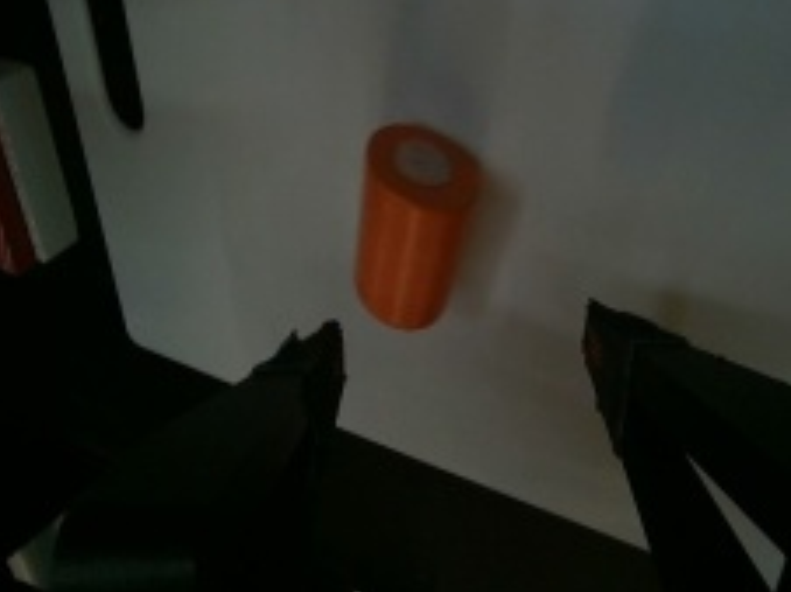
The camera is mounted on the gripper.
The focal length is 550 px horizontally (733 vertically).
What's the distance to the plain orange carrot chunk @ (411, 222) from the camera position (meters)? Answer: Approximately 0.169 meters.
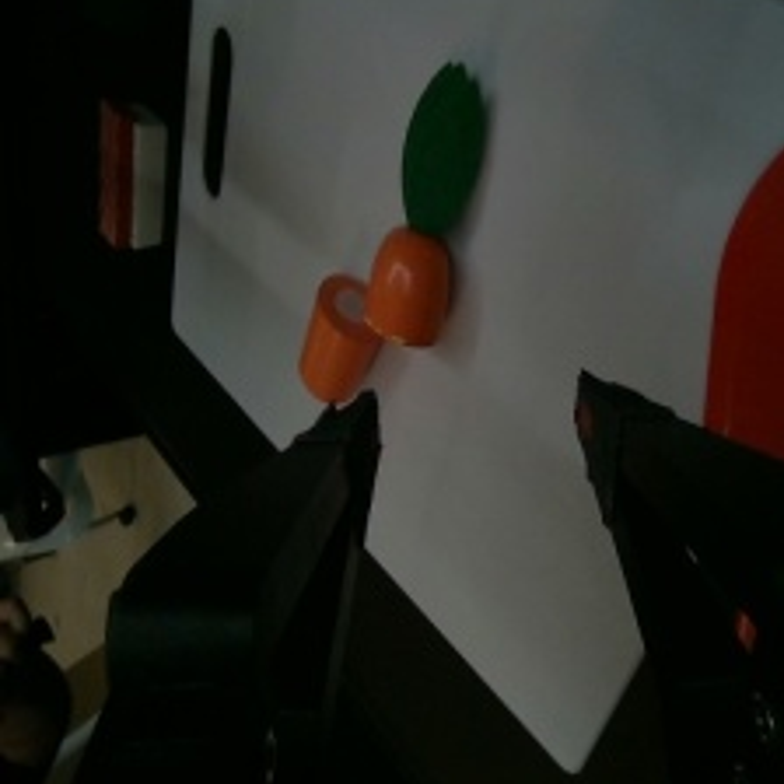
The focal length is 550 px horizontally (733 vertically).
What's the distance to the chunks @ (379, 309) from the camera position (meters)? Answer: Approximately 0.249 meters.
